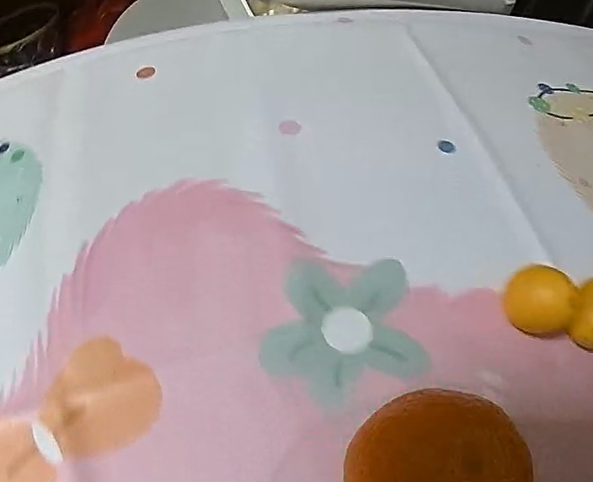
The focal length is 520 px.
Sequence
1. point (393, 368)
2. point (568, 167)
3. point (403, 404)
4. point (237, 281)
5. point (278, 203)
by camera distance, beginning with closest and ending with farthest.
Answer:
point (403, 404), point (393, 368), point (237, 281), point (278, 203), point (568, 167)

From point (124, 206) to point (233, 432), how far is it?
0.130 m

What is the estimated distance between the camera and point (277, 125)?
0.968 ft

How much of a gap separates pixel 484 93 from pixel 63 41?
4.203 feet

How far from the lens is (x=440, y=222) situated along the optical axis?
258mm

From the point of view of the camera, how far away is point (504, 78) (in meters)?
0.347

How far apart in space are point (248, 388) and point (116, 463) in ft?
0.207

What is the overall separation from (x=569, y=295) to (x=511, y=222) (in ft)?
0.226

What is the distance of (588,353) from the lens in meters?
0.218

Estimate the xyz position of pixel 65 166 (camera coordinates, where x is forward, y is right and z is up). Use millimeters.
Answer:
(276, -133, 49)

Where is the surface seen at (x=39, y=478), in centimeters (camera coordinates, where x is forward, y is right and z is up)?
(17.9, -11.2, -8.5)

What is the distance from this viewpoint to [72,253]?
0.793ft

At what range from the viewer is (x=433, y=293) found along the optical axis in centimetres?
23.3

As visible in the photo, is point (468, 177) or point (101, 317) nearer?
point (101, 317)

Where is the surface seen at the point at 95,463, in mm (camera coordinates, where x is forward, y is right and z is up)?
(184, -85, -80)

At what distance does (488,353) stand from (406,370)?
4.0cm

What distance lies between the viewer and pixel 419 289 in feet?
0.768

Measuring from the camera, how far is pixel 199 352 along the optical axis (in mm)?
213

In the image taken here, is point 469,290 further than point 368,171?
No

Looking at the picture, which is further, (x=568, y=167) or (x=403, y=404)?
(x=568, y=167)

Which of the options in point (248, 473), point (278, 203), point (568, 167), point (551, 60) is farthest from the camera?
point (551, 60)

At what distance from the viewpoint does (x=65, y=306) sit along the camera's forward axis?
0.225 metres

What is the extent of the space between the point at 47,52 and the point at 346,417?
135.8 centimetres
